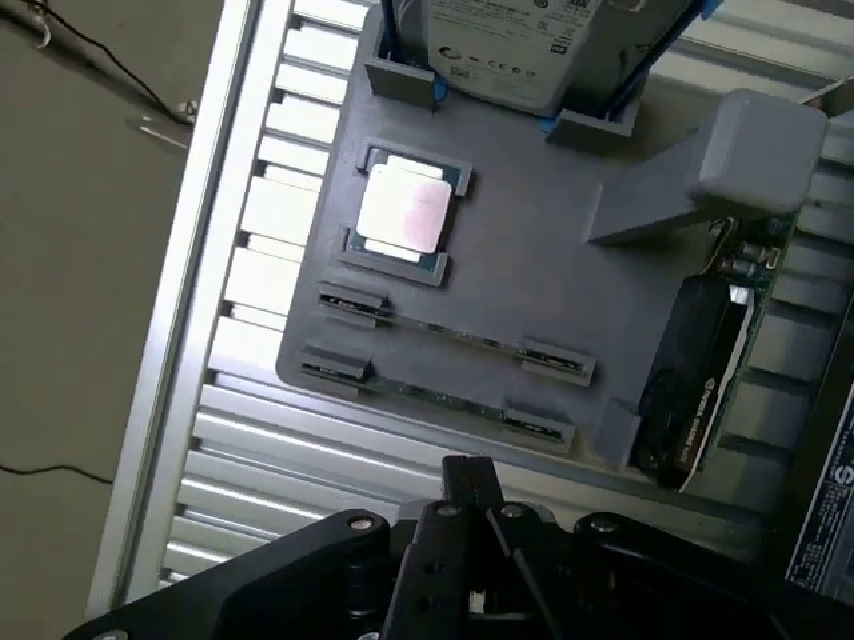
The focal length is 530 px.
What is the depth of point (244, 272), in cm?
29.2
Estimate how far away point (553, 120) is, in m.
0.273
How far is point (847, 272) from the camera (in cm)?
28.5
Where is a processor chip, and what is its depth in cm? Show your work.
Location: (404, 203)
Edge pixels: (363, 199), (444, 220)
Size in pixels = sqrt((444 - 363)**2 + (220 - 199)**2) = 84 px
Actual size ~ 4.2 cm
Depth = focal length * actual size / size in pixels = 530 * 4.2 / 84 = 26.5 cm
